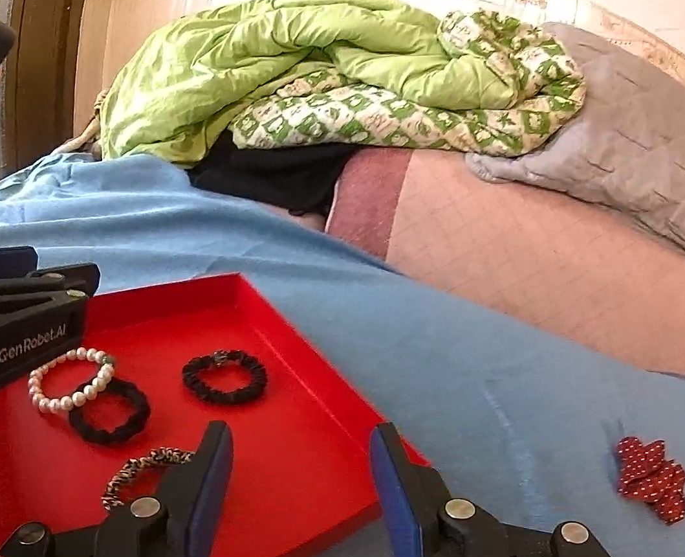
Operator: What's the distance from my viewpoint to pixel x=530, y=518, in cm? Return JSON.
Robot: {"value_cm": 21.5}
Operator: For this image, is the camera closer to pixel x=281, y=481 or not, when compared with pixel x=37, y=195? Return JSON.
Robot: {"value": true}
Operator: Estimate the camera's range to pixel x=598, y=229. Give it in cm. Return JSON.
Robot: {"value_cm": 49.4}
Operator: I want the one farther from the camera, pixel x=239, y=83 or pixel x=611, y=328. Return JSON.
Robot: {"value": "pixel x=239, y=83"}
Operator: What is the depth value of pixel x=265, y=490, in cm? Return JSON.
Robot: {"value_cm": 20.0}
